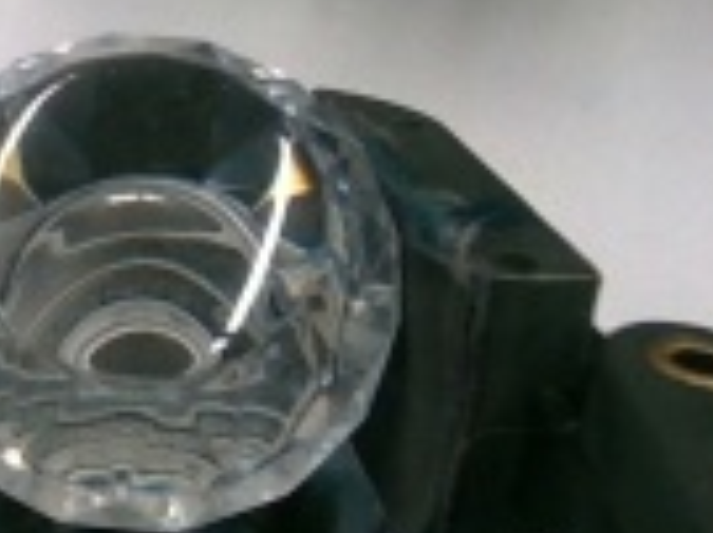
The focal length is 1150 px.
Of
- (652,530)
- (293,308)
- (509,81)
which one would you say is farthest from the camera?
(509,81)

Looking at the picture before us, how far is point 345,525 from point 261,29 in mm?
174

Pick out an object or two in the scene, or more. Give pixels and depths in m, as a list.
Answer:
- faceted crystal stamp (139, 277): 0.096 m

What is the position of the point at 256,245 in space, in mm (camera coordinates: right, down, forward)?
(-9, -2, 98)

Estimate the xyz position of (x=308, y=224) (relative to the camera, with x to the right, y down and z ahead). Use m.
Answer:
(-0.004, -0.004, 0.099)

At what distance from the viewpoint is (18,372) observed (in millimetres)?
89

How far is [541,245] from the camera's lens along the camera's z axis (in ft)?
0.299

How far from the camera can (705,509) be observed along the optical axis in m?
0.071

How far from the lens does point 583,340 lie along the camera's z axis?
0.089 metres

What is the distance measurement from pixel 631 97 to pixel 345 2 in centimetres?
6.4

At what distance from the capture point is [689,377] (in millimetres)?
84

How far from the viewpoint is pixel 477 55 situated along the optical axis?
0.265 meters

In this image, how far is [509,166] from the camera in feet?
0.819

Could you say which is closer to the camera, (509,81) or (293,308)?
(293,308)

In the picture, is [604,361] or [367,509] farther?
[367,509]

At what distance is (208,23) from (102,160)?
166mm

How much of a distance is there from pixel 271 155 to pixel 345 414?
2.4 cm

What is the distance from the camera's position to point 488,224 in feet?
0.306
